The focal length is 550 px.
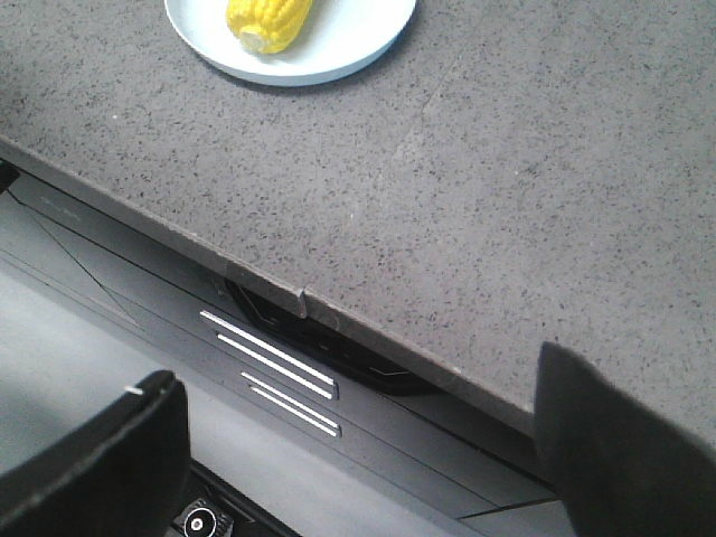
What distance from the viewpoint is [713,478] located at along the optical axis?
71mm

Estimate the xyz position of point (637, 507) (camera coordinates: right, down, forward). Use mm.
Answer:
(41, 37, 81)

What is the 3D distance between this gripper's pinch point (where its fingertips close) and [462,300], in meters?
0.204

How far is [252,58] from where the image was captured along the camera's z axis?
1.277 feet

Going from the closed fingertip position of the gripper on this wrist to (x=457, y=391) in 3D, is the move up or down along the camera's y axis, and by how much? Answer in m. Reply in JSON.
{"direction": "down", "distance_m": 0.044}

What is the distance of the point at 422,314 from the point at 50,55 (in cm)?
32.0

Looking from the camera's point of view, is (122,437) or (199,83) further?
(199,83)

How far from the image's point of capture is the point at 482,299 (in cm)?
31.3

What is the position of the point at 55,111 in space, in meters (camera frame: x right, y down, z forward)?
(-0.199, -0.096, 0.370)

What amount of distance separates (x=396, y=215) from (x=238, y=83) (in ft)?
0.494

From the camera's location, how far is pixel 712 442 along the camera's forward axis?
278mm

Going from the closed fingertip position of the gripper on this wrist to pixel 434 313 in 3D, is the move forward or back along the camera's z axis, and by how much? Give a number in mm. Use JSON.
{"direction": "forward", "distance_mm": 192}

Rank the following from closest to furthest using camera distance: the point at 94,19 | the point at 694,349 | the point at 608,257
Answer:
the point at 694,349, the point at 608,257, the point at 94,19

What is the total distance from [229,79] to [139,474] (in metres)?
0.337

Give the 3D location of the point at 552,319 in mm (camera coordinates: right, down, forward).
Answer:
(110, 36, 308)

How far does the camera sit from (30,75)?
38.5 centimetres

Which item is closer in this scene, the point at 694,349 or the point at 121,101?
the point at 694,349

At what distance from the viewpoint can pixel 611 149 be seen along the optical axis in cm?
36.3

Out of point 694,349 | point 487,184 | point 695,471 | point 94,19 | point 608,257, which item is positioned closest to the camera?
point 695,471

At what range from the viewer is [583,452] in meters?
0.097

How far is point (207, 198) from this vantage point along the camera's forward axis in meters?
0.340

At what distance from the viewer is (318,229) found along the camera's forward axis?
332 millimetres

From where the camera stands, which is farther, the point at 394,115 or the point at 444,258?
the point at 394,115

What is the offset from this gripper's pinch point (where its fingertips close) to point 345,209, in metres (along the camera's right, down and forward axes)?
(-0.009, -0.060, 0.222)

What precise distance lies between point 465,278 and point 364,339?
0.069 m

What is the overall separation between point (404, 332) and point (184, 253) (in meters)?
0.149

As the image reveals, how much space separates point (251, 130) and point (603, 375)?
0.848ft
